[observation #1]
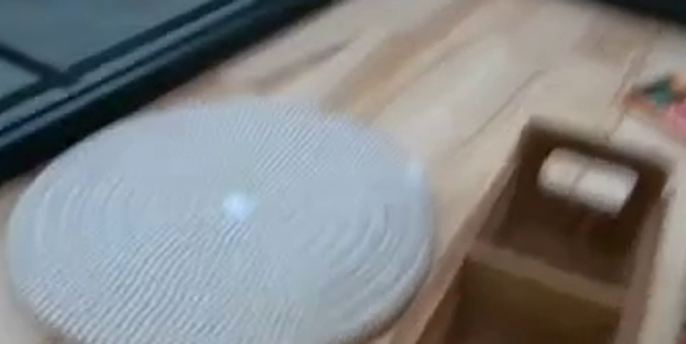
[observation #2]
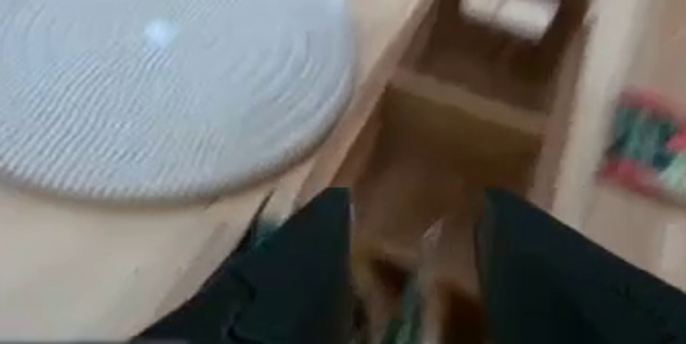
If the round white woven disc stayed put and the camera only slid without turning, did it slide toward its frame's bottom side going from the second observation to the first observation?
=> no
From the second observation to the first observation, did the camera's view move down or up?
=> up
